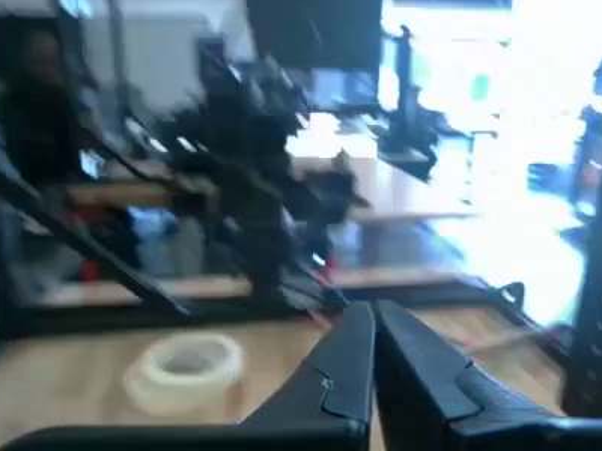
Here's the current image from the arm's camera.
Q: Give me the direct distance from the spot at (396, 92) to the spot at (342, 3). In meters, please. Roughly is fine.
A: 0.91 m
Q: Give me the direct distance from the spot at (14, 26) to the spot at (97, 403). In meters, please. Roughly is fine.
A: 3.64 m
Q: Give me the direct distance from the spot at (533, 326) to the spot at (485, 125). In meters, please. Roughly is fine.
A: 4.29 m
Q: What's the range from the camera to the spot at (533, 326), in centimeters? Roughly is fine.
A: 67 cm
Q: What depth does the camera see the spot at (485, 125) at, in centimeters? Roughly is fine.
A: 456 cm
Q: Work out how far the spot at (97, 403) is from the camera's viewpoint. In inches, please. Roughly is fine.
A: 22 in
